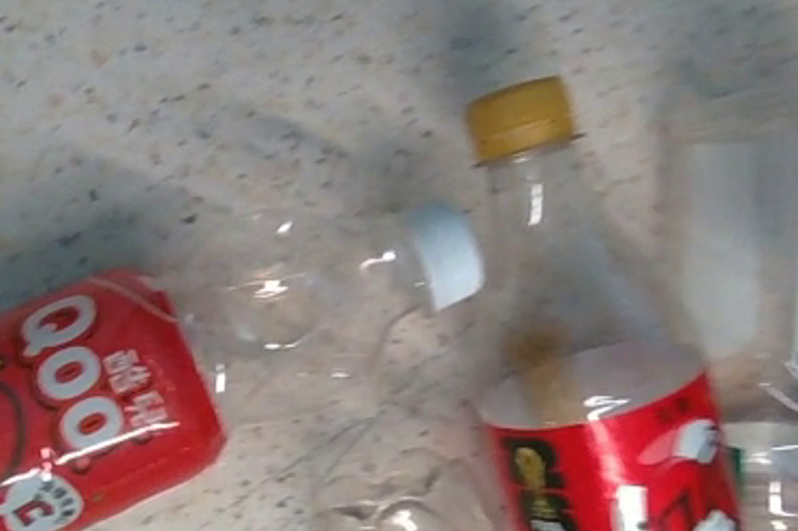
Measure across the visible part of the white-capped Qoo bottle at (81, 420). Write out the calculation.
Actual size ≈ 5.6 cm
Edges: (32, 302), (119, 511)
Apparent size = √((119 − 32)² + (511 − 302)²) = 226 px
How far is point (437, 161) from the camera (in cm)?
27.1
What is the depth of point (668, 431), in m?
0.227
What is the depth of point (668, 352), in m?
0.240
